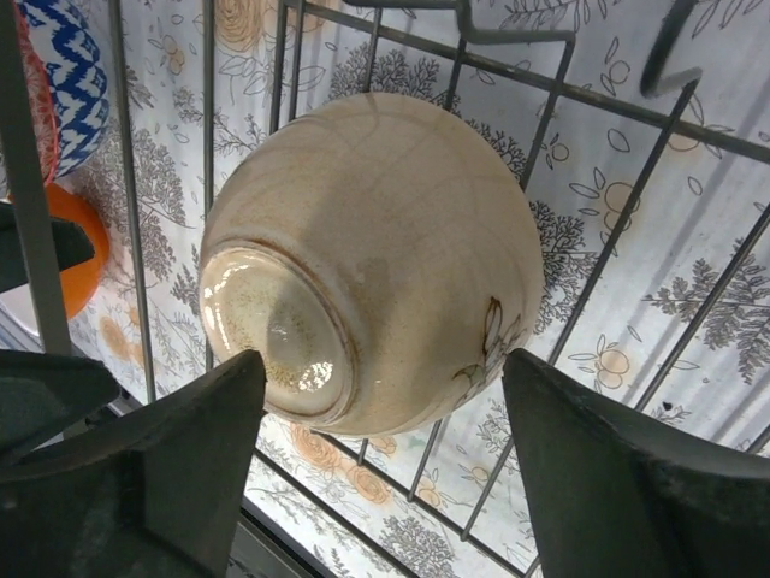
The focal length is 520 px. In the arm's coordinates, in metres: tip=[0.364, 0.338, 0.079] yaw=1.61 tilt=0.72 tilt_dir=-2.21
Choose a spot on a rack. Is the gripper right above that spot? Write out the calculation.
Rack: pixel (4, 71)
Where the gripper would land: (383, 358)
Gap right in the image ≈ -0.070 m
Gap up in the image ≈ 0.078 m
Image right, in the arm's axes = (cos(yaw), sin(yaw)) = (cos(1.61), sin(1.61)) = (-0.039, 0.999)
Image up, in the arm's axes = (-sin(yaw), cos(yaw)) = (-0.999, -0.039)
Move = gap right × image right + gap up × image up = -0.070 × (-0.039, 0.999) + 0.078 × (-0.999, -0.039) = (-0.075, -0.073) m
Goal = tip + move = (0.364, 0.338) + (-0.075, -0.073) = (0.289, 0.265) m
Distance to move = √((-0.075)² + (-0.073)²) = 0.105 m
Lined up (within 0.02 m)? 0.105 ≥ 0.02, so no
